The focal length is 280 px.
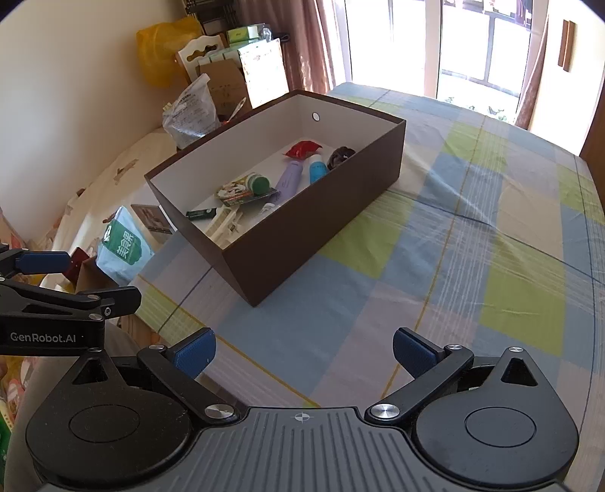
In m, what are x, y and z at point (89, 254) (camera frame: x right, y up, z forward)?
(-0.868, 0.031, 0.910)

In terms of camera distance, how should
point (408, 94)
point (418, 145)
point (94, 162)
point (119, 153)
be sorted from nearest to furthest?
1. point (418, 145)
2. point (408, 94)
3. point (94, 162)
4. point (119, 153)

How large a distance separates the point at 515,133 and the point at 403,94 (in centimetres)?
34.7

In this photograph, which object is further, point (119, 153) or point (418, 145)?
point (119, 153)

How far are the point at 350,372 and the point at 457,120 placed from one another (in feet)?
2.180

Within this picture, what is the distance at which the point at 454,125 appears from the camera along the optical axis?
574mm

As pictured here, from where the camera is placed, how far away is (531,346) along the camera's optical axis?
0.884ft

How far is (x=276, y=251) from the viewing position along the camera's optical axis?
328mm

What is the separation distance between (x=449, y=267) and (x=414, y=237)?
0.070 m

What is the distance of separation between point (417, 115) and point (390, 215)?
0.386 m

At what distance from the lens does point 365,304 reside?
348 mm

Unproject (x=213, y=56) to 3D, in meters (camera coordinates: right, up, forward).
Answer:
(-0.414, 0.957, 1.015)

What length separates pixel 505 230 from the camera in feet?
1.252

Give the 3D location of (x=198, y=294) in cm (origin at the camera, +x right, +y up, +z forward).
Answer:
(-14.9, -4.6, 38.6)

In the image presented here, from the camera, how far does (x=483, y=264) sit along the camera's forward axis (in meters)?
0.354

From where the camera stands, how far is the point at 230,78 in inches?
41.87

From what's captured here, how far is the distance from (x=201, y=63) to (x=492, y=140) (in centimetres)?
126.6

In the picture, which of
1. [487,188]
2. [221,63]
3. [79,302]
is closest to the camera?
[79,302]

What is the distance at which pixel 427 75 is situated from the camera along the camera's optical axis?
1395mm

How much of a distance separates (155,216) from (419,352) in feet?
2.605

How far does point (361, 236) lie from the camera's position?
16.22 inches

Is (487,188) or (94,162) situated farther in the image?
(94,162)

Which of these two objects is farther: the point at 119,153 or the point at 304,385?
the point at 119,153
